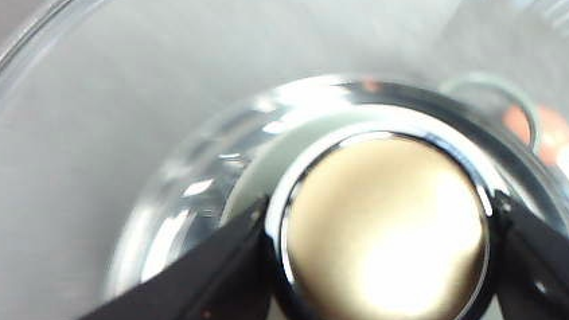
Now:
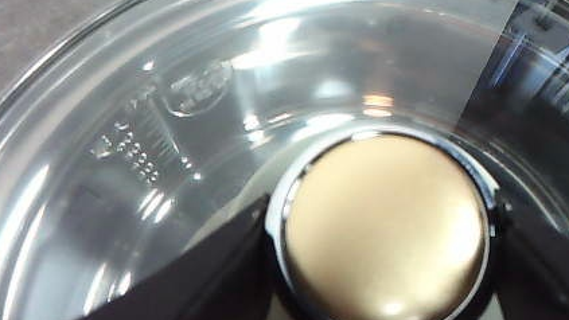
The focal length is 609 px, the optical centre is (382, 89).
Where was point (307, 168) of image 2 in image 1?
moved
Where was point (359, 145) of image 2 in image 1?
moved
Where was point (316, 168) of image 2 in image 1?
moved
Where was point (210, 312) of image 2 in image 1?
on the gripper
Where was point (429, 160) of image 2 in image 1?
moved
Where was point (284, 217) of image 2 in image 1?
moved
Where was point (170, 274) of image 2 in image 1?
on the gripper
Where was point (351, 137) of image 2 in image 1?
moved
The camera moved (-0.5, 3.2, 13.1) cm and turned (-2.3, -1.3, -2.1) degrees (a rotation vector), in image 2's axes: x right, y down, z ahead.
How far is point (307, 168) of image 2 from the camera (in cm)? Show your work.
Match in image 1: it moved, so can't triangulate
Depth by eye ≈ 11.6 cm
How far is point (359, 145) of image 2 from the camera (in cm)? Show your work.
Match in image 1: it moved, so can't triangulate
Depth by eye ≈ 11.7 cm
